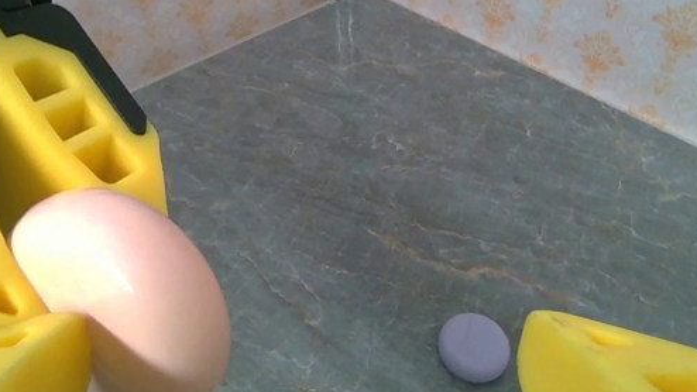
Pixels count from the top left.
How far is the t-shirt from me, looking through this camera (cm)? I can't tell, because I don't see any t-shirt.
